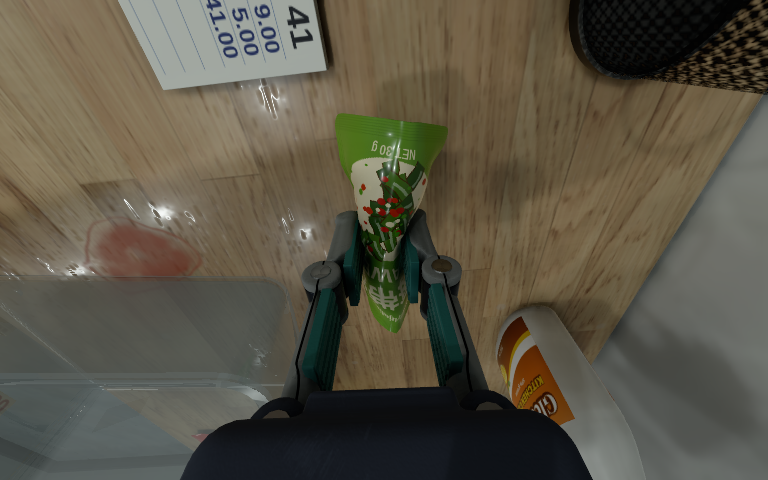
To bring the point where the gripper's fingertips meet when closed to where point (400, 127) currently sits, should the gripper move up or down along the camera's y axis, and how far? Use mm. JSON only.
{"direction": "up", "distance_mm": 43}

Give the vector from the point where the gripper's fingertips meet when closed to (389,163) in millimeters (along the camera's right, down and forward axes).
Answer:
(3, -31, -35)

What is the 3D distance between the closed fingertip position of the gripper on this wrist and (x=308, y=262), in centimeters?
11.5

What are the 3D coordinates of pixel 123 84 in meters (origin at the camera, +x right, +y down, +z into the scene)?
(-0.147, -0.088, 0.153)

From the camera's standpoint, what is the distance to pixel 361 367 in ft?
1.08

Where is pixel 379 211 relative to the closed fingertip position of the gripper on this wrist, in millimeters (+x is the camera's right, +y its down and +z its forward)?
(-1, -14, -28)

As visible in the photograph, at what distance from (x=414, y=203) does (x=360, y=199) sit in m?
0.02

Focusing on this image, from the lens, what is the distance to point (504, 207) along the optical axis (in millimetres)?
203

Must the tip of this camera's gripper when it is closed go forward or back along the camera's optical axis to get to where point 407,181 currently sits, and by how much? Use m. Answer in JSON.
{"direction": "back", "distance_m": 0.034}

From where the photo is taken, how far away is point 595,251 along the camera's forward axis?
229mm

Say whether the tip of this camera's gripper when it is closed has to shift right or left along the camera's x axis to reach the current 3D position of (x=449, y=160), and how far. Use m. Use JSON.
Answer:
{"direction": "right", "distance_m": 0.045}

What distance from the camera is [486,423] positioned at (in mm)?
49

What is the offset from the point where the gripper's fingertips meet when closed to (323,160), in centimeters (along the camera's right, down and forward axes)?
(-3.9, -5.5, 4.4)

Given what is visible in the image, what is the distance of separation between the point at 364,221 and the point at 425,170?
0.108 feet

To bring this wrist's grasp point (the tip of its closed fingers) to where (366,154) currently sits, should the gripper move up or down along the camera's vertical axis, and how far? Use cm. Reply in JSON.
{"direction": "up", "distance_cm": 3.6}

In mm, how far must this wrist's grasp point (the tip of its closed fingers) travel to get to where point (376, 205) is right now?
32

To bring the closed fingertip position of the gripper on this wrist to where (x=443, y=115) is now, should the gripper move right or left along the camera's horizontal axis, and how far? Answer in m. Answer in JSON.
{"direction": "right", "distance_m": 0.037}

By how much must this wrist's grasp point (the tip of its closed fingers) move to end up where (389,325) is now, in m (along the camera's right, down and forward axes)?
(0.004, 0.045, 0.015)

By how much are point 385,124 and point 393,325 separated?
102 millimetres

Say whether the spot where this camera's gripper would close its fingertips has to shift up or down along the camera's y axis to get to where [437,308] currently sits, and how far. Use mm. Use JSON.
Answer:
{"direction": "down", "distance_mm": 20}
